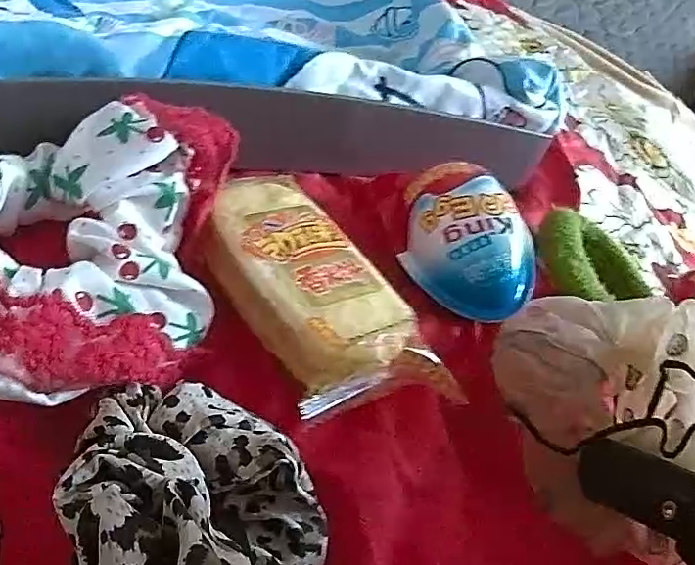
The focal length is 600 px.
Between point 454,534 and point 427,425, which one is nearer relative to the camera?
point 454,534

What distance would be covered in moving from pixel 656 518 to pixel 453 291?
0.102 metres

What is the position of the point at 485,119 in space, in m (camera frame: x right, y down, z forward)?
(0.066, -0.075, 0.269)

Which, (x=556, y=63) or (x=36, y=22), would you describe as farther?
(x=556, y=63)

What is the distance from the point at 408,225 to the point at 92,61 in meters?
0.124

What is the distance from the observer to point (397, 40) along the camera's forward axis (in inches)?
14.34

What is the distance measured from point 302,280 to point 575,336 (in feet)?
0.297

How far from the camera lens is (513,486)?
6.86 inches

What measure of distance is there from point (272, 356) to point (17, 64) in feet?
0.414

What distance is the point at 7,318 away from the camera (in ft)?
0.385

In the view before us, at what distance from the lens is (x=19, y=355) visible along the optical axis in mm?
118

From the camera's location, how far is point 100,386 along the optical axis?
0.428 feet

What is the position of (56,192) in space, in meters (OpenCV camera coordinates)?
(-0.083, -0.029, 0.161)

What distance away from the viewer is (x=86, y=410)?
134mm

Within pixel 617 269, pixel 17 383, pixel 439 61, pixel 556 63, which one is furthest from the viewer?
pixel 556 63

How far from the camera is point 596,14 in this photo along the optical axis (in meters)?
0.985

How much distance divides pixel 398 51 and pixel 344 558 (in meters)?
0.308

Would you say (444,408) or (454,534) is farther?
(444,408)

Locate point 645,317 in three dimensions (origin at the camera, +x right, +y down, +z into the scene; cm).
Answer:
(9.9, 0.7, 18.2)

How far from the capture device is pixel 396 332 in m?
0.165

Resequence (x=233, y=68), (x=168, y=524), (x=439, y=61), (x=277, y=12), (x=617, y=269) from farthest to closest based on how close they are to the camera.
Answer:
1. (x=277, y=12)
2. (x=439, y=61)
3. (x=617, y=269)
4. (x=233, y=68)
5. (x=168, y=524)

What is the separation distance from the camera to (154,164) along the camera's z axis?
0.543ft
